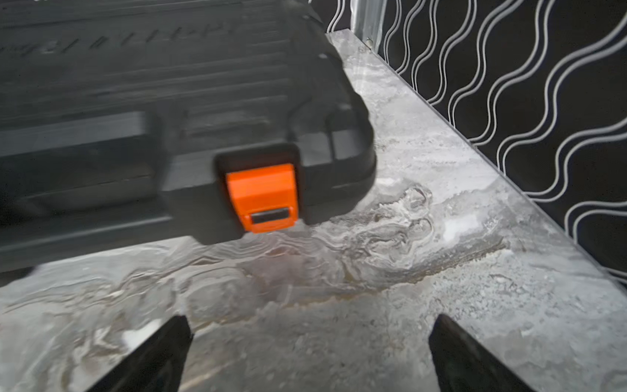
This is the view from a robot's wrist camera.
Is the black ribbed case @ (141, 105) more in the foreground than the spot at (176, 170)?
no

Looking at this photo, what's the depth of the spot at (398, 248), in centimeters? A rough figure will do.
around 18 cm

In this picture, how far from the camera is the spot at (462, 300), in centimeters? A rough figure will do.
around 16 cm

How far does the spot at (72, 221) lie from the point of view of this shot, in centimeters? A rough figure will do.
around 14 cm

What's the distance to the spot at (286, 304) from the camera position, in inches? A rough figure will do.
around 6 in

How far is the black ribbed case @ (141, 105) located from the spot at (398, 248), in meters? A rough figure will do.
around 0.19 m

